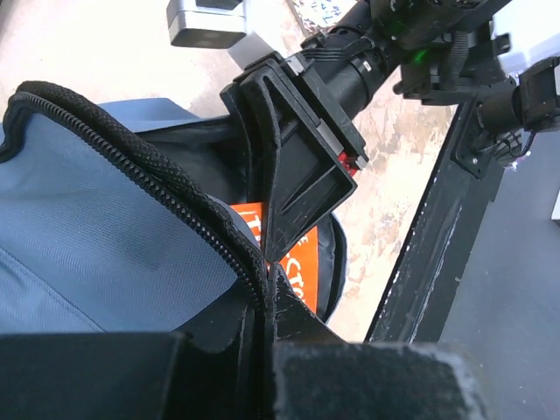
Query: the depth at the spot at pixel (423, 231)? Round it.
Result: About 0.49 metres
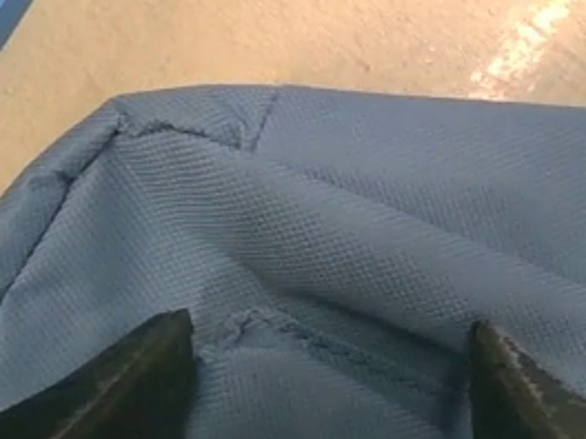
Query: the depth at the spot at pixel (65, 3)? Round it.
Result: About 0.25 metres
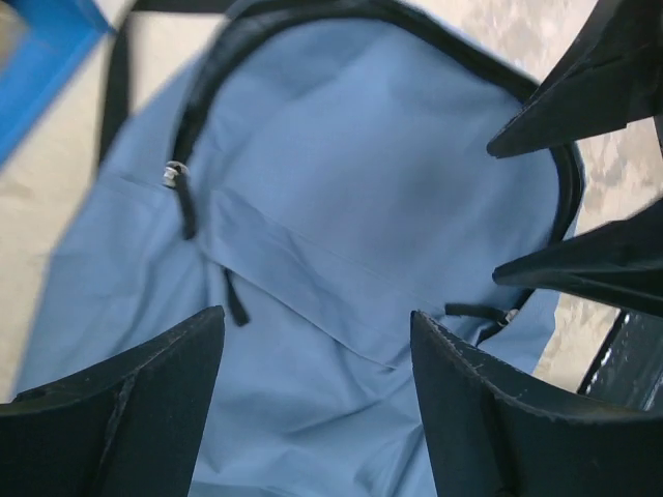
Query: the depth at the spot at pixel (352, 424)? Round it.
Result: About 0.31 metres
